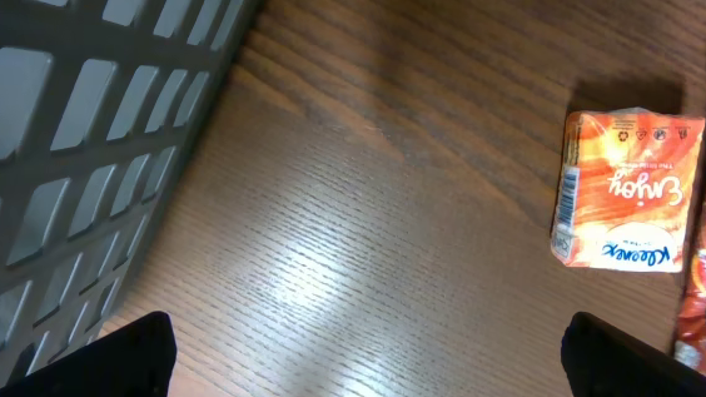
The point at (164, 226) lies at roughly 24.4 centimeters from the camera.
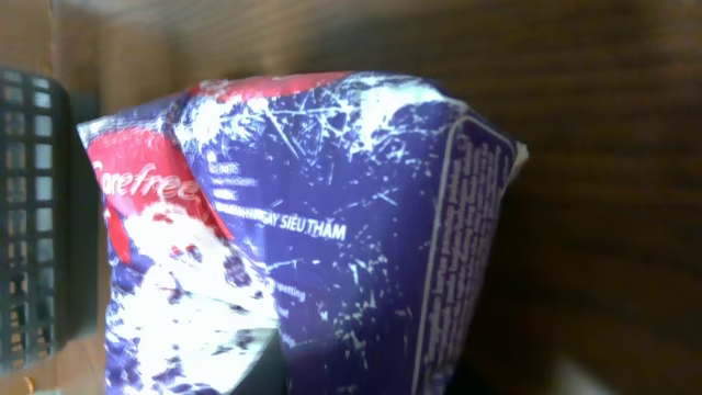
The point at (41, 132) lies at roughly 38.0 centimeters from the camera.
